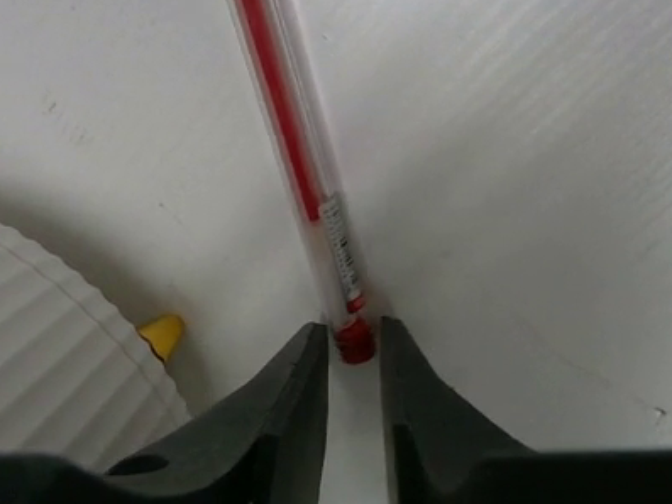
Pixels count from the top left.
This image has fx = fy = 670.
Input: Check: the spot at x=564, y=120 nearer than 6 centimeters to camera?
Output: No.
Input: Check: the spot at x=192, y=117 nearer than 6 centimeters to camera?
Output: No.
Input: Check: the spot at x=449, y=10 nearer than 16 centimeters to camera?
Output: Yes.
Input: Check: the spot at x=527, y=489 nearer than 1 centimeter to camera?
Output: No.
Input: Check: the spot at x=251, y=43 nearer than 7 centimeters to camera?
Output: No.
